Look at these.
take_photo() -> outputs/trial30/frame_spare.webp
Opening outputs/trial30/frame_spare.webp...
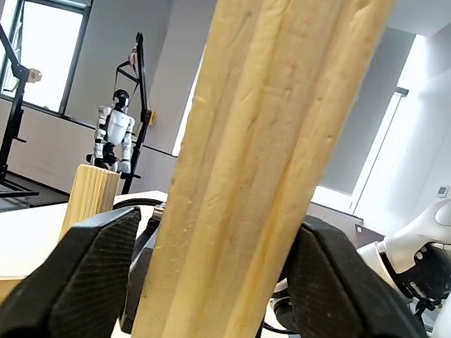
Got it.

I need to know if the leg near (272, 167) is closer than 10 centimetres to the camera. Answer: yes
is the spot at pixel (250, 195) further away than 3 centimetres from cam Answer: yes
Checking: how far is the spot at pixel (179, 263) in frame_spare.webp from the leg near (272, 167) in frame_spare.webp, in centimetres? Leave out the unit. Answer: 4.3
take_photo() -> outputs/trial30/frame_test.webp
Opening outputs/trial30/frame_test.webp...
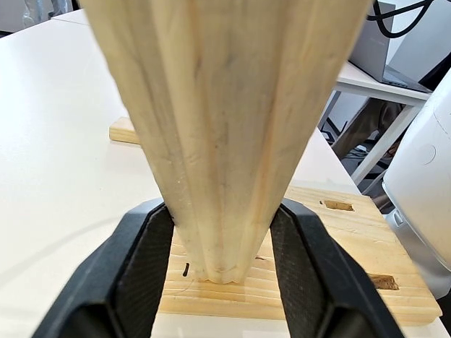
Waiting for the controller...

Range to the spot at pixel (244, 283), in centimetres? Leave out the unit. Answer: 13.5
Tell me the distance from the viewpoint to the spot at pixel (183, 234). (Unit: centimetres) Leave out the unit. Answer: 9.1
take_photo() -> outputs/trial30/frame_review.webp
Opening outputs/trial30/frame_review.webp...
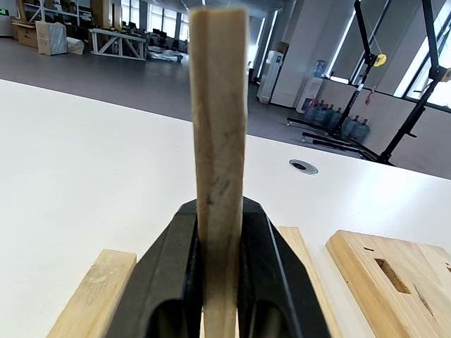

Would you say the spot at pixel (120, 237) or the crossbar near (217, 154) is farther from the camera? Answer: spot at pixel (120, 237)
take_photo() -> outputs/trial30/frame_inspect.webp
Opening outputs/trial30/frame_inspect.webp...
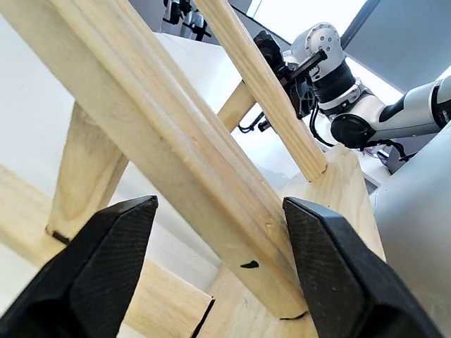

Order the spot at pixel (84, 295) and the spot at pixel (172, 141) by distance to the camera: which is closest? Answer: spot at pixel (84, 295)
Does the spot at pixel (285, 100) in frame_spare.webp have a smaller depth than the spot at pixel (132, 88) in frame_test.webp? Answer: no
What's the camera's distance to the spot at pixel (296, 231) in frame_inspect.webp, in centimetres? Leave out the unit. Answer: 7.8
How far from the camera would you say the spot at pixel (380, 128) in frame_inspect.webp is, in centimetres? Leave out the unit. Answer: 36.1
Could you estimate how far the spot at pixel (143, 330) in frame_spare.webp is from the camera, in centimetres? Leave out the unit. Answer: 8.7
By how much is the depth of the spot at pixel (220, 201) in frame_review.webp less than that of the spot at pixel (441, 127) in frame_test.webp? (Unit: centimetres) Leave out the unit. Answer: 14.0
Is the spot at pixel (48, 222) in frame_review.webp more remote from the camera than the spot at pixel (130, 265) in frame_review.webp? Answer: yes
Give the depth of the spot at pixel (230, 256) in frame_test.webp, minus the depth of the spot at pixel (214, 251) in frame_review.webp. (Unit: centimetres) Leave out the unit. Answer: 3.6
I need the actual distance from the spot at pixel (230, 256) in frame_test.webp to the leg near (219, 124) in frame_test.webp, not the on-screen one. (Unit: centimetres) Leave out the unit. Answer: 7.2
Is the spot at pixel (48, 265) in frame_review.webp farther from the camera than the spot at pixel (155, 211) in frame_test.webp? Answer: yes
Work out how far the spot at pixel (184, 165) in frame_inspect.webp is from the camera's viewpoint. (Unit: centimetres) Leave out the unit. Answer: 7.4
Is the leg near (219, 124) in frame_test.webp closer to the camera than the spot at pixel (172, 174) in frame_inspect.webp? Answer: yes
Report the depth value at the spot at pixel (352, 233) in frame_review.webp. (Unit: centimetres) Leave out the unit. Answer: 22.7
